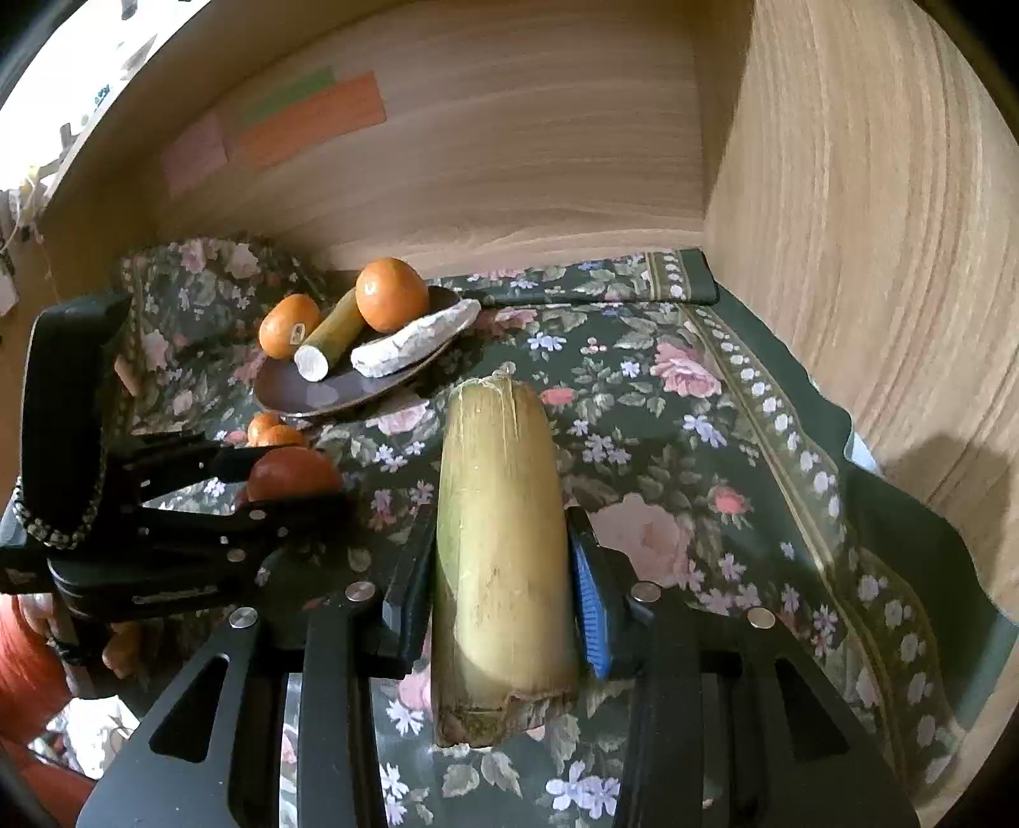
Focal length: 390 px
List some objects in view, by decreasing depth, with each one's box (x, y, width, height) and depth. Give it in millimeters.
orange sticky note: [239, 72, 147, 96]; 296 mm
dark plate: [253, 286, 207, 131]; 294 mm
orange fruit: [259, 294, 63, 65]; 291 mm
orange fruit: [355, 258, 74, 76]; 288 mm
green cylindrical vegetable: [294, 290, 71, 92]; 283 mm
white elongated food: [351, 299, 130, 79]; 264 mm
green cylindrical vegetable: [432, 376, 146, 371]; 69 mm

